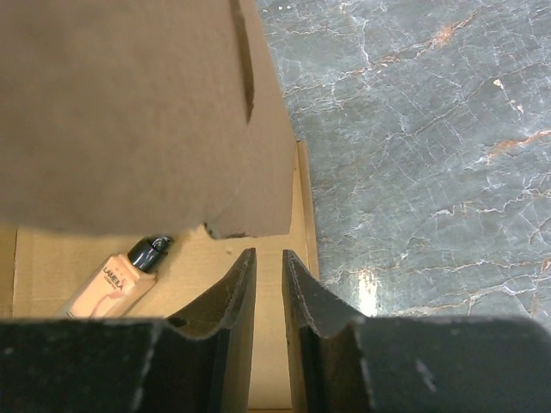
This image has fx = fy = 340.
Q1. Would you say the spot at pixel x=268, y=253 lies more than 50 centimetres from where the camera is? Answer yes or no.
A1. no

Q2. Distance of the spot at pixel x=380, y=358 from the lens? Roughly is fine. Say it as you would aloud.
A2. three centimetres

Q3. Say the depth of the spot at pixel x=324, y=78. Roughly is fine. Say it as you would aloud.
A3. twenty-seven centimetres

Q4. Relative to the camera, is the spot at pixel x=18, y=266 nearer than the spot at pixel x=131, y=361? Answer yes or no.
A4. no

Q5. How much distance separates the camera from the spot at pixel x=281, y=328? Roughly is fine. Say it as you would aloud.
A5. twenty-five centimetres

